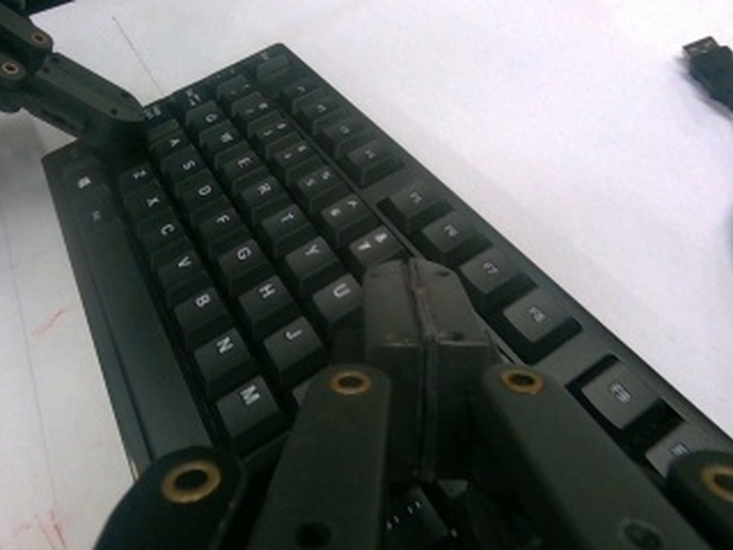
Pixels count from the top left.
Input: Report the depth value at point (x=392, y=195). (in metres)
Output: Roughly 0.171 m from the viewpoint.
Input: What depth does the camera see point (x=145, y=173) at, in metres?
Output: Estimated at 0.200 m.
Input: So how far away from us is point (x=392, y=79) in this picture, in metres?
Output: Around 0.250 m.
Input: How far does point (x=594, y=131) lie from the point of view of this shot, in metres?
Output: The camera is 0.210 m from point (x=594, y=131).
